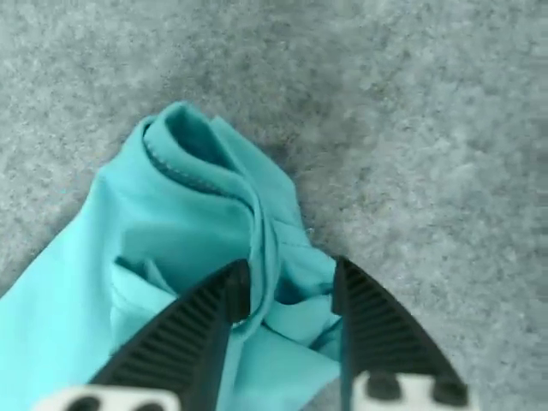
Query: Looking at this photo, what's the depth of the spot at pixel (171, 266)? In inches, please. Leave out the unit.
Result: 6
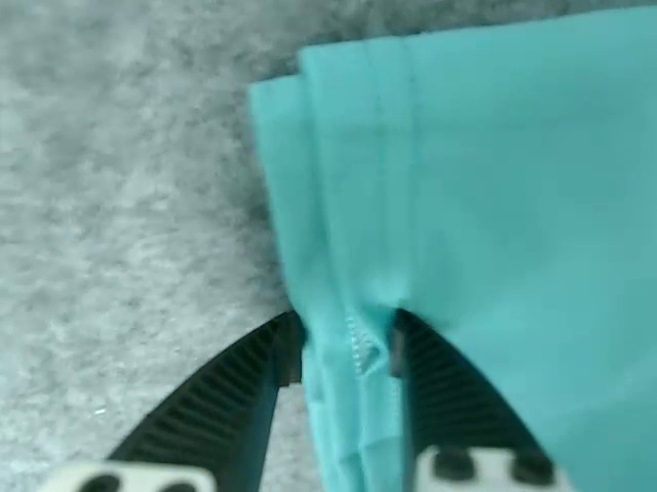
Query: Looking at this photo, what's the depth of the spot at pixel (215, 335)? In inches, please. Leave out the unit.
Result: 4
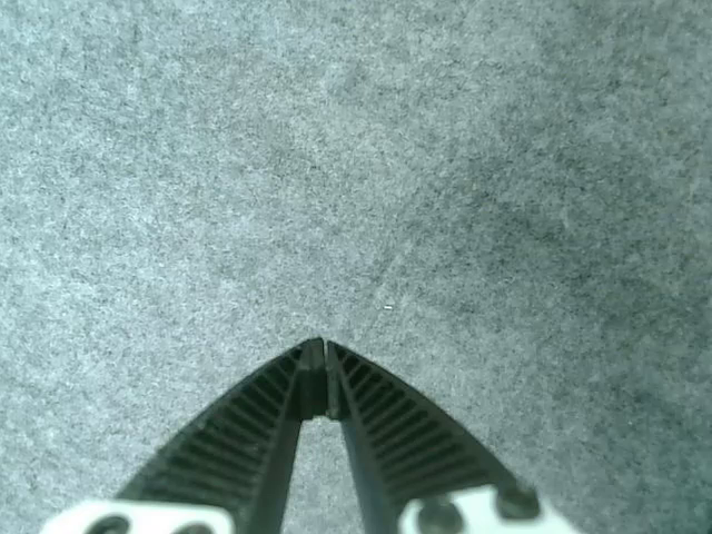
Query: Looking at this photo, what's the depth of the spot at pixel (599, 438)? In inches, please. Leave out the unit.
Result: 8
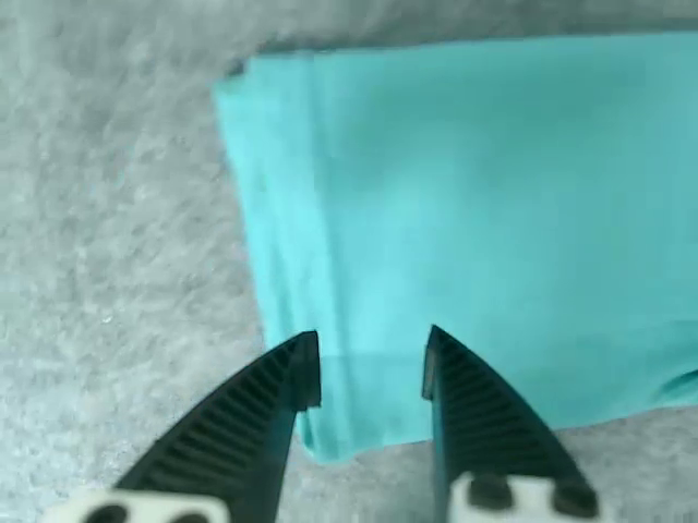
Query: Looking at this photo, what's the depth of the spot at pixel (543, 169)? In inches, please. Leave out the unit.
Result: 6
